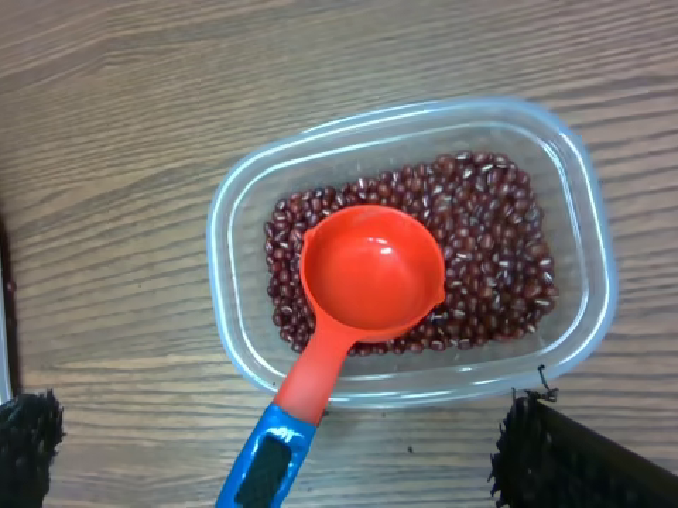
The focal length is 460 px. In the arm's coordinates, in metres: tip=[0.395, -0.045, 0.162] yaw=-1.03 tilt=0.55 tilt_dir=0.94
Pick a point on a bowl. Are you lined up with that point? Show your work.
Bowl: at (380, 140)
Where the gripper would land: (340, 353)
Gap right in the picture ≈ 0.017 m
Gap up in the picture ≈ 0.091 m
Picture right, in the arm's axes = (cos(yaw), sin(yaw)) = (cos(-1.03), sin(-1.03)) = (0.515, -0.857)
Picture up, in the arm's axes = (-sin(yaw), cos(yaw)) = (0.857, 0.515)
Move = gap right · picture right + gap up · picture up = 0.017 · (0.515, -0.857) + 0.091 · (0.857, 0.515) = (0.087, 0.032) m
Target = tip + move = (0.395, -0.045) + (0.087, 0.032) = (0.482, -0.013) m
Distance to move = √(0.087² + 0.032²) = 0.093 m
Lined up (within 0.02 m)? 0.093 ≥ 0.02, so no
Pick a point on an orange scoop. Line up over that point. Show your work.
Orange scoop: at (370, 253)
Where the gripper would land: (340, 353)
Gap right in the picture ≈ 0.012 m
Gap up in the picture ≈ 0.044 m
Picture right, in the arm's axes = (cos(yaw), sin(yaw)) = (cos(-1.03), sin(-1.03)) = (0.515, -0.857)
Picture up, in the arm's axes = (-sin(yaw), cos(yaw)) = (0.857, 0.515)
Move = gap right · picture right + gap up · picture up = 0.012 · (0.515, -0.857) + 0.044 · (0.857, 0.515) = (0.044, 0.012) m
Target = tip + move = (0.395, -0.045) + (0.044, 0.012) = (0.439, -0.033) m
Distance to move = √(0.044² + 0.012²) = 0.046 m
Lined up before the move (within 0.02 m)? 0.046 ≥ 0.02, so no
